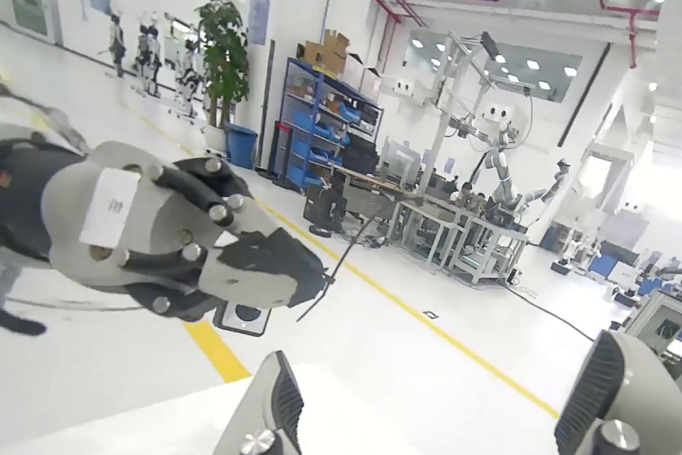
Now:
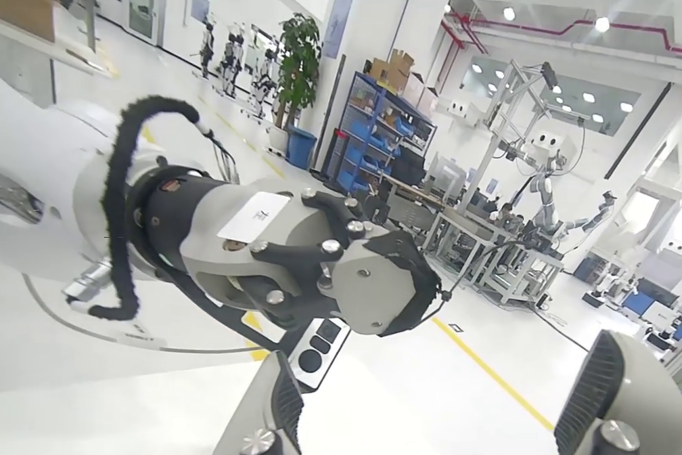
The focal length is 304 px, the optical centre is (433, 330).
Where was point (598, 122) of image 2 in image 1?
[545, 89]
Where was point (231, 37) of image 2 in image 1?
[143, 29]
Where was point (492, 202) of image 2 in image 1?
[451, 182]
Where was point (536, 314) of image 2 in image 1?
[508, 290]
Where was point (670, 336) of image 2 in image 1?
[635, 293]
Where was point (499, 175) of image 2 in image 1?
[454, 154]
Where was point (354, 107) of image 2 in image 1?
[292, 96]
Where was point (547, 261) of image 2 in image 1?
[512, 235]
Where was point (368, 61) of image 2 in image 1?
[300, 45]
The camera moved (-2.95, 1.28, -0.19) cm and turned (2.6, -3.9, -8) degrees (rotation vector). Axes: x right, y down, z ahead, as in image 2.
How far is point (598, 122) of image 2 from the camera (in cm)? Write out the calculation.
Same point in image 1: (545, 89)
Lens distortion: small
Without the rotation = (545, 89) rotated by (-2.6, 3.9, 8) degrees = (597, 123)
Disparity in x = 597 − 598 = -1 px, too small to triangulate
Depth by eye ≈ 543.6 cm
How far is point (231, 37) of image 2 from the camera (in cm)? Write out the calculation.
Same point in image 1: (143, 29)
Lens distortion: small
Without the rotation = (143, 29) rotated by (-2.6, 3.9, 8) degrees = (230, 38)
Disparity in x = 230 − 231 = -1 px, too small to triangulate
Depth by eye ≈ 508.6 cm
